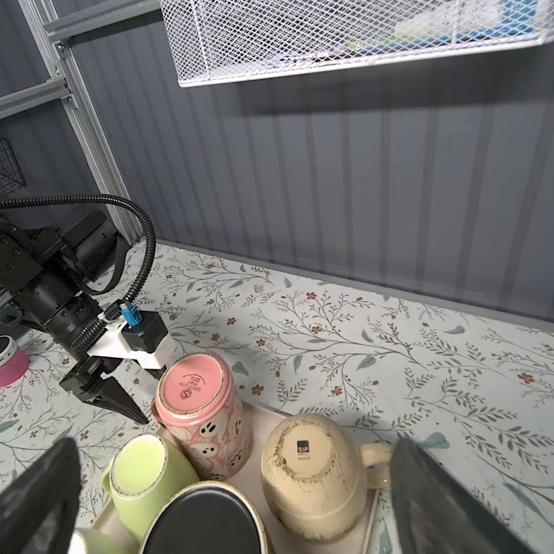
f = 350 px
- Which way, up or down in its own camera frame, should the end effector shift to point directly at the light green mug at x=147, y=474?
- Down
- Would the pink mug at x=196, y=404 remain out ahead of the end effector after it moves 400 millimeters forward?
- No
- How far should the end effector advance along its axis to be level with the light green mug at x=147, y=474? Report lengths in millimeters.
- 147 millimeters
- Relative to the gripper, is the light green mug at x=147, y=474 on the left?
- Yes
- Estimate the left/right move needed to align the gripper with the pink mug at x=196, y=404. Report lengths in millimeters.
- Left by 45 millimeters
